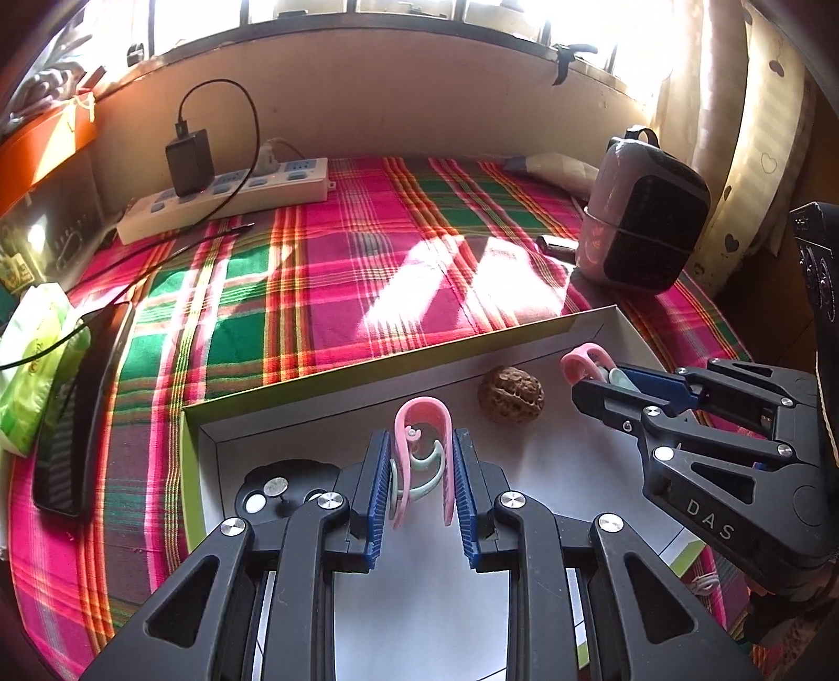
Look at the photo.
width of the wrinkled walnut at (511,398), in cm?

3.2

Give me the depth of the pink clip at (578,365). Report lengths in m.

0.150

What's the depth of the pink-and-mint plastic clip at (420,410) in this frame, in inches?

4.8

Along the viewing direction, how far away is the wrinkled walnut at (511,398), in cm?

14.0

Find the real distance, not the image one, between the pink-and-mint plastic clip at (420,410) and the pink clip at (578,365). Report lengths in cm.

8.6

